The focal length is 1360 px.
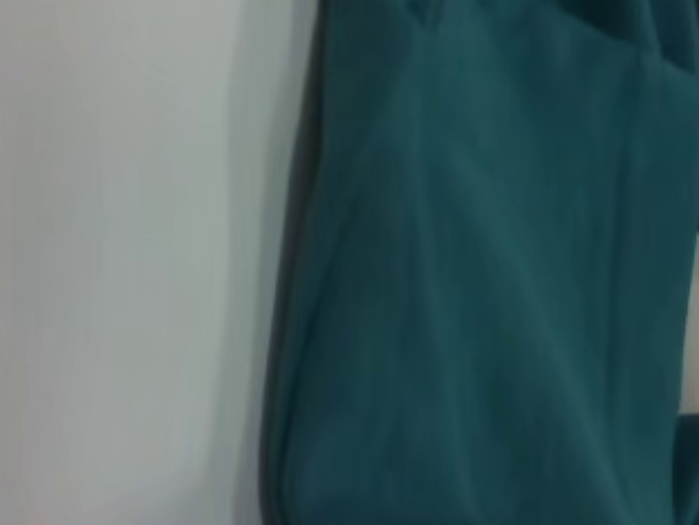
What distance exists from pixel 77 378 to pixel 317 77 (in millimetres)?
78

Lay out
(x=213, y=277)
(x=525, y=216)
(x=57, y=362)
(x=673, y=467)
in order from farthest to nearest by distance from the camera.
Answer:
(x=673, y=467) → (x=525, y=216) → (x=213, y=277) → (x=57, y=362)

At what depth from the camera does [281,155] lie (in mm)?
218

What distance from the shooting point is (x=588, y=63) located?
0.950 feet

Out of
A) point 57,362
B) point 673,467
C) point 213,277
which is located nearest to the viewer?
point 57,362

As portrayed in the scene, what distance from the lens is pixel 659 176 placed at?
29.7 cm

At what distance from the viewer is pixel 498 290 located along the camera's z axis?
0.780 ft

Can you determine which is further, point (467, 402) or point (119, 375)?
point (467, 402)

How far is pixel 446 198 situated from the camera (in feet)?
0.768

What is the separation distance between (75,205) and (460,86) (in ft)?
0.299

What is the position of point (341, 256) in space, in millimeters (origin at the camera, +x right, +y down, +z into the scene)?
(-1, -1, 210)

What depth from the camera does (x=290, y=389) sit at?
20.1cm

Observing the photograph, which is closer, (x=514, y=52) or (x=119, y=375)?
(x=119, y=375)

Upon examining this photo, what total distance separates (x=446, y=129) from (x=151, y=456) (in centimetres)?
8.6

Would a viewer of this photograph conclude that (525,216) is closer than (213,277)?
No

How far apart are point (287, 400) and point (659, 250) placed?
0.124 m

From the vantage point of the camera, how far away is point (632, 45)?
11.72 inches

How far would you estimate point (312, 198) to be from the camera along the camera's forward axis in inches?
8.35

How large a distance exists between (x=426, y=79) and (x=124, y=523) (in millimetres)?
96

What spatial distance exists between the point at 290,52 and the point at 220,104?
23 mm

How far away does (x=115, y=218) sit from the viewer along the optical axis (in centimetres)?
18.4

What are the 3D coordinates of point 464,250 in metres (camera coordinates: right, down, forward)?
(0.020, -0.002, 0.235)

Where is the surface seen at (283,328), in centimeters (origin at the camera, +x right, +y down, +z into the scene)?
(-1.0, 1.0, 20.9)
